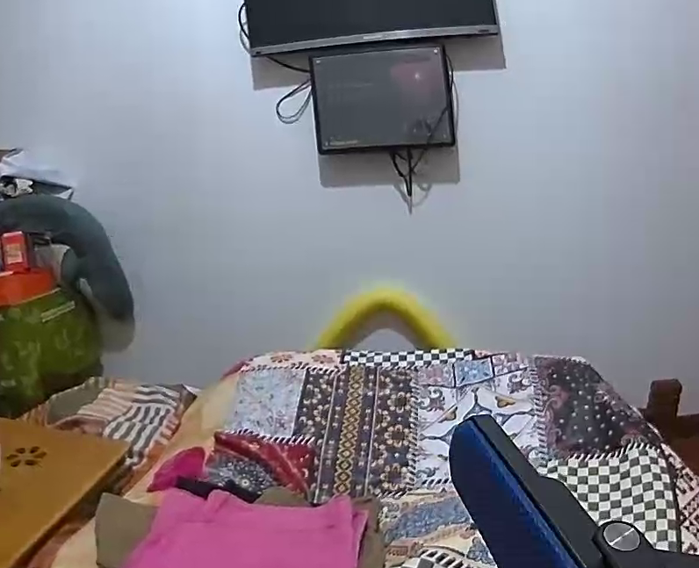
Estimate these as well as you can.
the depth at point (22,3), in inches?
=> 62 inches.
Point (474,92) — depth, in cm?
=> 148 centimeters.
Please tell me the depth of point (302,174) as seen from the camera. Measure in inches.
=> 63 inches.
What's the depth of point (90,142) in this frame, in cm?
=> 167 centimeters.
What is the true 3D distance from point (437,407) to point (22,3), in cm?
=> 199 centimeters.
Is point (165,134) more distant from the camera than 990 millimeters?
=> Yes.
